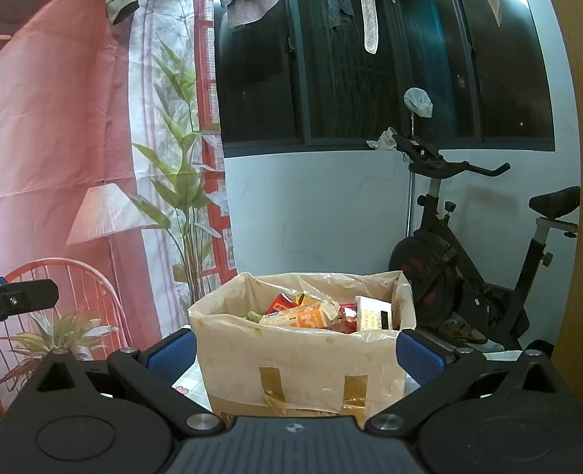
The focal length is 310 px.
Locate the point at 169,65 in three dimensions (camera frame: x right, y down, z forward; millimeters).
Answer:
(-360, -512, 778)

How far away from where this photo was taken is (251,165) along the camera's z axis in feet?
4.463

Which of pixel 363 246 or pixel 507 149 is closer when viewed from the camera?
pixel 507 149

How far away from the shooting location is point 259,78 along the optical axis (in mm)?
1502

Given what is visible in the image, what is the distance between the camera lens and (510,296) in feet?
3.361

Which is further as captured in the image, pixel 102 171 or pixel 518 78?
pixel 518 78

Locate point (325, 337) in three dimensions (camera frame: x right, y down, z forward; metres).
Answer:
(0.037, 0.110, 0.332)

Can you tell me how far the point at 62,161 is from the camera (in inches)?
20.50

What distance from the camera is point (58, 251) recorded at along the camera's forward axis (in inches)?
20.54

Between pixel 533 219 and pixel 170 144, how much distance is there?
1.432 metres

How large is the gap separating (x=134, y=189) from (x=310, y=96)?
47.69 inches

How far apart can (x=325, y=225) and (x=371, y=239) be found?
0.306 m

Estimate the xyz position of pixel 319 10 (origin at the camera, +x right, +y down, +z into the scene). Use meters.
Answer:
(0.166, -1.402, 1.568)

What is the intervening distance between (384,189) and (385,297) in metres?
1.292

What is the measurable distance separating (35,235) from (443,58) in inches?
82.80

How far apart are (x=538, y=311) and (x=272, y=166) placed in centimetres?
139.7

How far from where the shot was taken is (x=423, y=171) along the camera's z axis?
1.191m

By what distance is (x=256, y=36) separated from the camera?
145.3 centimetres

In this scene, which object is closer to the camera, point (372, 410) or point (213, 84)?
point (372, 410)

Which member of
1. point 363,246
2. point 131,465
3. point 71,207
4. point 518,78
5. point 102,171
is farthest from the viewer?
point 363,246

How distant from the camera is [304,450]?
4.7 centimetres

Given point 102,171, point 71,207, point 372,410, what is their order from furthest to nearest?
point 102,171 → point 71,207 → point 372,410

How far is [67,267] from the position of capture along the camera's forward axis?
542mm
